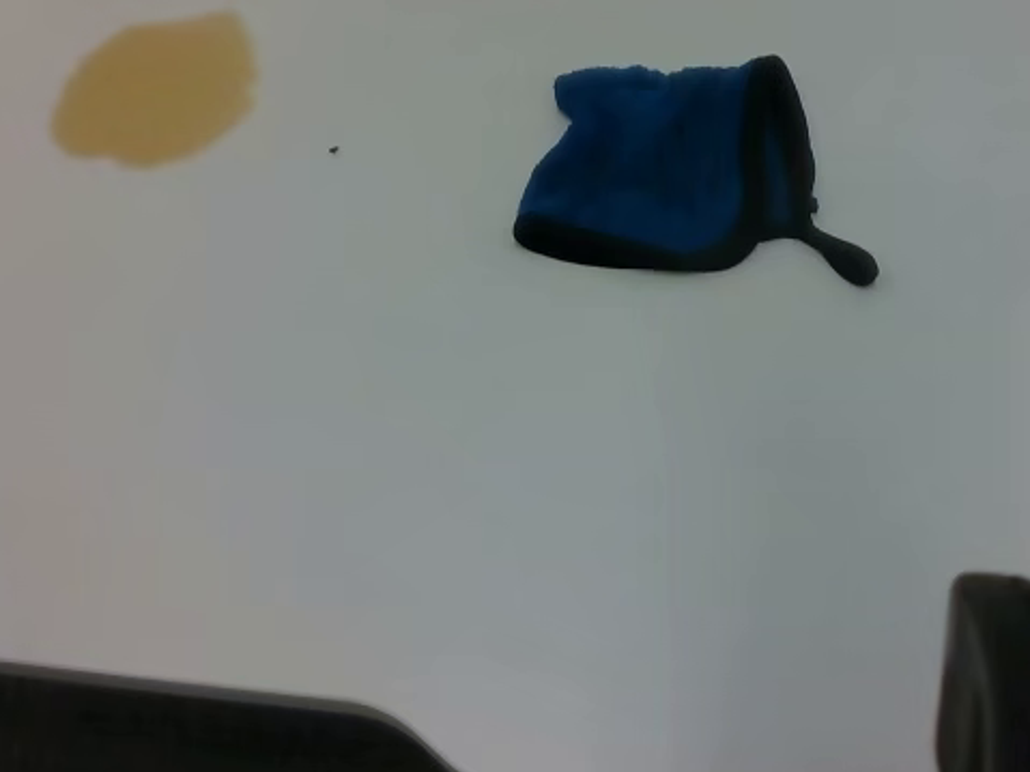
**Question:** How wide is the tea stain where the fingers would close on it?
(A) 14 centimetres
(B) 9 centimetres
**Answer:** B

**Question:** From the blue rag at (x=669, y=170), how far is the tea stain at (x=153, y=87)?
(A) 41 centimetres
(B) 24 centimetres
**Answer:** B

